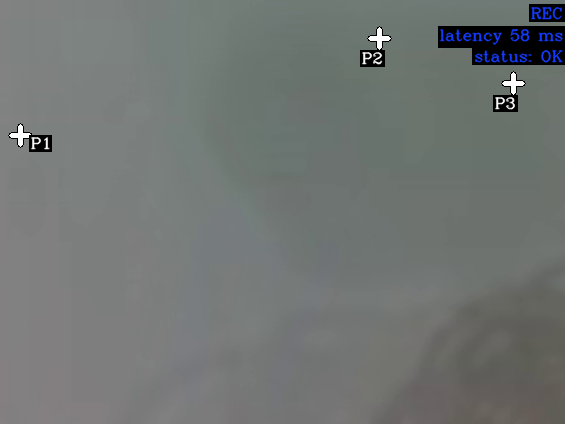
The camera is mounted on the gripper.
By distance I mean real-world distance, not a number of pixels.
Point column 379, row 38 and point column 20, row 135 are 8.0 centimetres apart.
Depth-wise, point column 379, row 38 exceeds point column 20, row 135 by 4.4 centimetres.
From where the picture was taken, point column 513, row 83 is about 28.2 centimetres away.
